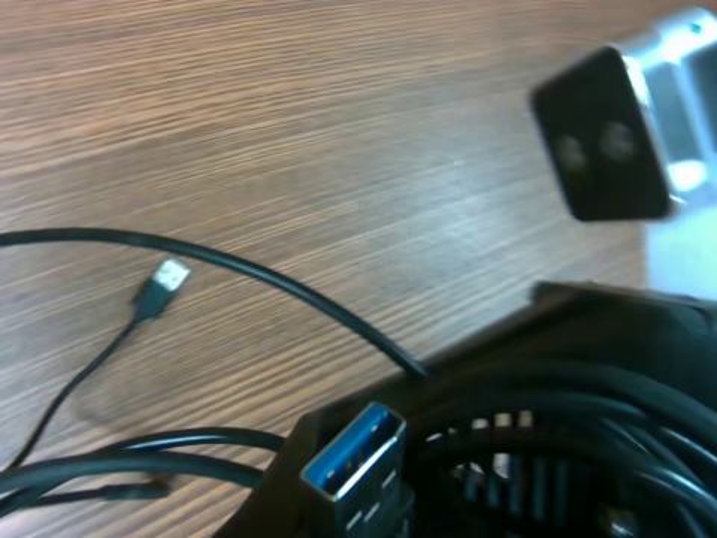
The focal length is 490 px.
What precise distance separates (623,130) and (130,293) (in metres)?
0.215

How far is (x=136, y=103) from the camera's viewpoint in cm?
23.8

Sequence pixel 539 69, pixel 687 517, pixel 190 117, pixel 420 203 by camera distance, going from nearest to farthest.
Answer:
pixel 687 517, pixel 190 117, pixel 420 203, pixel 539 69

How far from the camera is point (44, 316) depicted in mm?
218

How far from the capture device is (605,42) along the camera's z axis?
382 millimetres

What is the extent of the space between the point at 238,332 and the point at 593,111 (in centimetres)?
19.5

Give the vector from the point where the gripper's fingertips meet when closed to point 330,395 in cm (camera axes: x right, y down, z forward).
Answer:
(-1.5, 3.7, 17.9)

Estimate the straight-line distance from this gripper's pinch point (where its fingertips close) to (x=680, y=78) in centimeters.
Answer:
9.8

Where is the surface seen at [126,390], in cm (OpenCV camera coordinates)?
(-11.1, 5.8, 23.0)

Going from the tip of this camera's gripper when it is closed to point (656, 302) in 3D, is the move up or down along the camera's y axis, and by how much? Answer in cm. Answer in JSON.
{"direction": "up", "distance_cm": 2.7}

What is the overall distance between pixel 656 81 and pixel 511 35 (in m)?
0.278

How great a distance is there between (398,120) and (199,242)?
142 millimetres

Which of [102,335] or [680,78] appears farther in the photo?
[102,335]

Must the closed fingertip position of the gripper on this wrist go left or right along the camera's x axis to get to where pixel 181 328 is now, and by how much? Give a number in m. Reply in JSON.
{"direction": "left", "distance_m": 0.088}

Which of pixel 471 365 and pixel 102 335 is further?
pixel 102 335

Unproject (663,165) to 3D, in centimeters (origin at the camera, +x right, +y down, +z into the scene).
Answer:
(6.6, -2.3, 10.4)

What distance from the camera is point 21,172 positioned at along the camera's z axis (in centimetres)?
21.6

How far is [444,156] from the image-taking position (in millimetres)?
313

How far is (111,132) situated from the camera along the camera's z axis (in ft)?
0.763

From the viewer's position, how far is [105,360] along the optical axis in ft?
0.745

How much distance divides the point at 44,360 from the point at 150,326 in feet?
0.152

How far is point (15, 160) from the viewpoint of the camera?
0.216 m

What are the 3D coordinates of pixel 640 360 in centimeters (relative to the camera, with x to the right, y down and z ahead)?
(5.6, 1.8, 9.5)

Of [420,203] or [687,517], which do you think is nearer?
[687,517]

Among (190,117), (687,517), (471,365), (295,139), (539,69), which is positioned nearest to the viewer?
(687,517)

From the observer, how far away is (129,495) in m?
0.228

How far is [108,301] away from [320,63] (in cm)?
17.3
